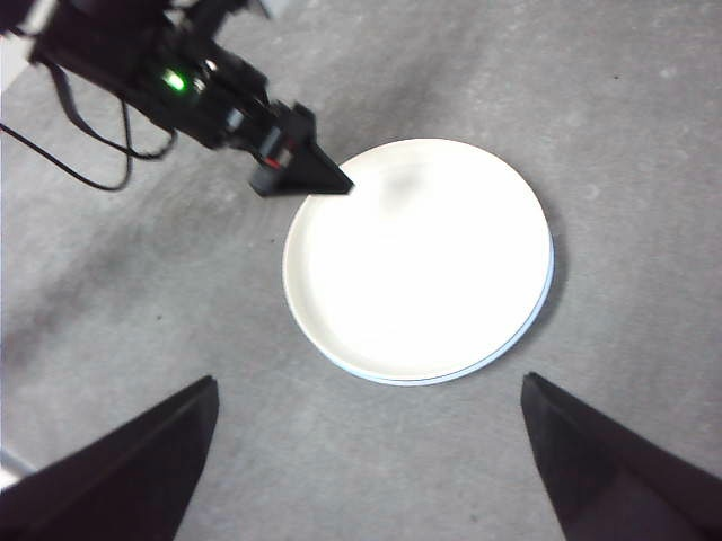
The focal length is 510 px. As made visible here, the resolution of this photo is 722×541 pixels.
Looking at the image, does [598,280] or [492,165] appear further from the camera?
[492,165]

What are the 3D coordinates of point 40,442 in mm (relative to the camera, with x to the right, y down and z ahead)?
(-281, 148, 434)

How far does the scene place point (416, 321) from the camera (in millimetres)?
387

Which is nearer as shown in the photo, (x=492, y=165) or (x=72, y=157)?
(x=492, y=165)

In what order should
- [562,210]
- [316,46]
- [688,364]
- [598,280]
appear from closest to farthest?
[688,364] < [598,280] < [562,210] < [316,46]

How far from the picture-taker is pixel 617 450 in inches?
3.34

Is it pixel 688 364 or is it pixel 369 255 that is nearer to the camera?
pixel 688 364

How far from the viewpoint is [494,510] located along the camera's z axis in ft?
1.045

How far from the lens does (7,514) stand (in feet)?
0.226

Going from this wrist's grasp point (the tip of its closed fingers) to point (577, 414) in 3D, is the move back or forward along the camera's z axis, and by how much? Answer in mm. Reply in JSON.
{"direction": "back", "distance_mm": 25}

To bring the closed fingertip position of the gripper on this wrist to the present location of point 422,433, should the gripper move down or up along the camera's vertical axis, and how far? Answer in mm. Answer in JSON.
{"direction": "down", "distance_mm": 85}

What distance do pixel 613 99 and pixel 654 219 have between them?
4.99 inches

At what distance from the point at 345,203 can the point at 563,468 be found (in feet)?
1.200

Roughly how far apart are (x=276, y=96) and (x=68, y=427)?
0.385 m

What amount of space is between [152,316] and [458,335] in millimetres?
278

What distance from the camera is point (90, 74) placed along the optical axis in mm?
283

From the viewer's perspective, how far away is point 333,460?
0.360 meters

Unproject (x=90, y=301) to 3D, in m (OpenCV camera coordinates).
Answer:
(-0.270, 0.031, 0.494)

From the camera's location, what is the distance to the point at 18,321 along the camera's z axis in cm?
50.7

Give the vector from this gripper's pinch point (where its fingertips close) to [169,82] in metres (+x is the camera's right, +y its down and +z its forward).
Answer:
(-0.117, -0.138, 0.172)

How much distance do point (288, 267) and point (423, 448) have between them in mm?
178

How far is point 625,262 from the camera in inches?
14.66

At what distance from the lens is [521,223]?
38.8 cm

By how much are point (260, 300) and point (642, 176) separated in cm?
32.8

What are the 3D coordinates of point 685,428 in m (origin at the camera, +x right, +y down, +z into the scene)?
(0.192, 0.098, 0.312)

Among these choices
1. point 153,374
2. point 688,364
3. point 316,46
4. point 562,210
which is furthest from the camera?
point 316,46

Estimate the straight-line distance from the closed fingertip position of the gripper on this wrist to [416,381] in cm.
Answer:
23.7
